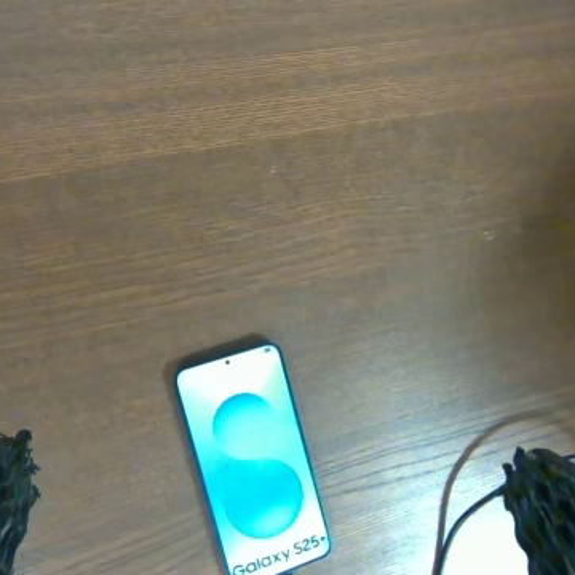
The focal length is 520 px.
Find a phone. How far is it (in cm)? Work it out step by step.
Position in the image: (238, 408)
Edge pixels: (202, 477), (305, 449)
Apparent span = sqrt((305 - 202)^2 + (477 - 449)^2) = 107 px
True span ≈ 7.3 cm
Distance = focal length * true span / apparent span = 520 * 7.3 / 107 = 35.5 cm
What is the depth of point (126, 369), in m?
0.342
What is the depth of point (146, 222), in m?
0.347
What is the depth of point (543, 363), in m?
0.425
